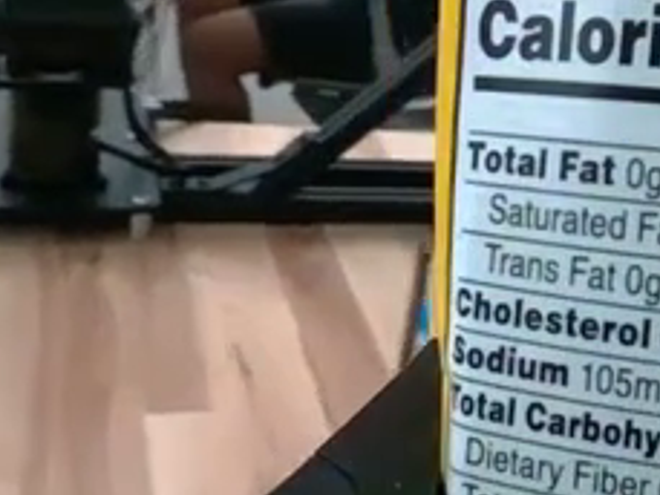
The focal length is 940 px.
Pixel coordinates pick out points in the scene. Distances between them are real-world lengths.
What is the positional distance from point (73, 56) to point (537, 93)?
0.569 m

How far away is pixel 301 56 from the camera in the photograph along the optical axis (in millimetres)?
2096

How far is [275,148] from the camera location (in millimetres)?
782

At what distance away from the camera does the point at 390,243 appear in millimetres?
678

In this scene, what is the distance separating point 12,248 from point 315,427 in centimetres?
24.3

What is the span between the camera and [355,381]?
53.0cm

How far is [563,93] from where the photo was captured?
0.061m

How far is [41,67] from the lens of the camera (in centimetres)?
60.5

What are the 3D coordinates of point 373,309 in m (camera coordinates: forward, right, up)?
(0.600, 0.030, -0.039)

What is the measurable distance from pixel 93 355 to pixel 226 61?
5.171ft

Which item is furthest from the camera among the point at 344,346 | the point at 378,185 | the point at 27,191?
the point at 378,185

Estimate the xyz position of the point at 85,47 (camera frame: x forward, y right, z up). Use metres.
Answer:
(0.596, -0.144, 0.121)

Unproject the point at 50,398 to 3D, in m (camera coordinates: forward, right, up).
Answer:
(0.495, -0.135, -0.075)

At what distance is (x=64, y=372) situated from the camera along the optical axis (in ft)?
1.691

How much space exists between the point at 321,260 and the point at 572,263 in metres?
0.584

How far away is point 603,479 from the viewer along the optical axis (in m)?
0.065

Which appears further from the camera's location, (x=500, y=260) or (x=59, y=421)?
(x=59, y=421)

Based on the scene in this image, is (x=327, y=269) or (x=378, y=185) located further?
(x=378, y=185)

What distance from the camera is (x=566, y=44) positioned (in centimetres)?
6.1

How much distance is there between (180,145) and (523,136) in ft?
2.349

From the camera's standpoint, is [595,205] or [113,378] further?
[113,378]

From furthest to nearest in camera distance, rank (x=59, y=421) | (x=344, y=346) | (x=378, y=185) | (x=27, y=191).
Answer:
(x=378, y=185) > (x=27, y=191) > (x=344, y=346) > (x=59, y=421)
